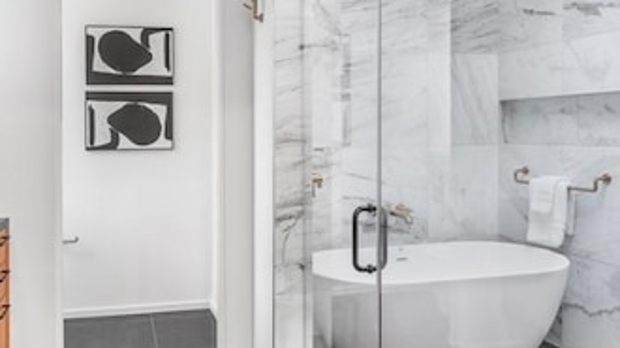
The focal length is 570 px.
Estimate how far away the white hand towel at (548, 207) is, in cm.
177.1
